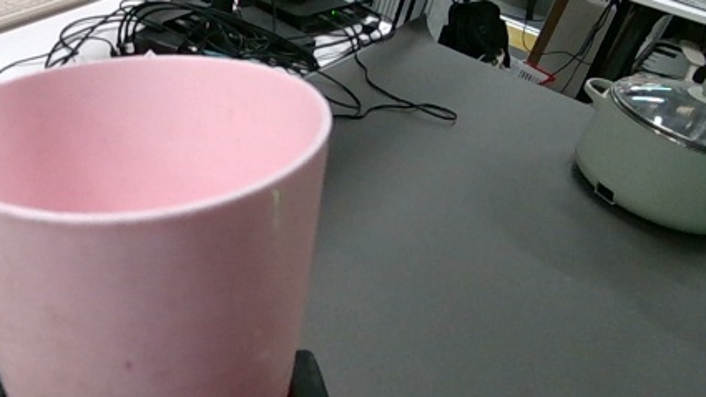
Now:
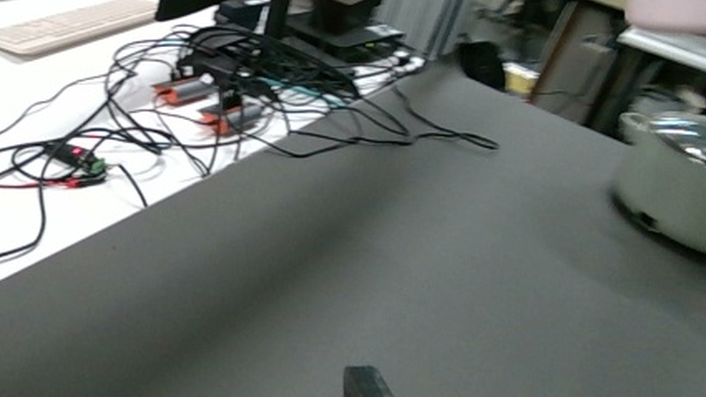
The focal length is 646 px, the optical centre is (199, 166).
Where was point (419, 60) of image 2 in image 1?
[387, 27]
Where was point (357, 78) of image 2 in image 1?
[318, 48]
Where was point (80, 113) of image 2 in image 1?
hidden
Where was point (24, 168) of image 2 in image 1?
out of view
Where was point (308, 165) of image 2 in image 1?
hidden
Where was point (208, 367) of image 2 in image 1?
hidden
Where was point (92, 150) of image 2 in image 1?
hidden
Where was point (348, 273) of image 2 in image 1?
hidden
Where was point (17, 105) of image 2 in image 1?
out of view
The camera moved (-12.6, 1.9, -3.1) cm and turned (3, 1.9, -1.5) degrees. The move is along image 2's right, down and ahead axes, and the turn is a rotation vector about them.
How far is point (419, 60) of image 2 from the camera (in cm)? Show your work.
Match in image 1: (387, 27)
Lens distortion: small
With the camera's turn undone = (387, 27) rotated by (-3, -1.9, 1.5) degrees = (365, 68)
Disparity in x = 365 − 419 = -54 px
Pixels from centre = 365 − 199 = 166 px
Depth = (focal length × move right − pixels from centre × move ahead) / disparity = (646 × (-12.6) − 166 × (-3.1)) / (-54) = (-8139.6 − (-514.6)) / (-54) = -7625 / (-54) = 141.2 cm
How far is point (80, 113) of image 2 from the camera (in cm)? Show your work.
Match in image 1: hidden, so can't triangulate
Estimated depth ≈ 99.7 cm
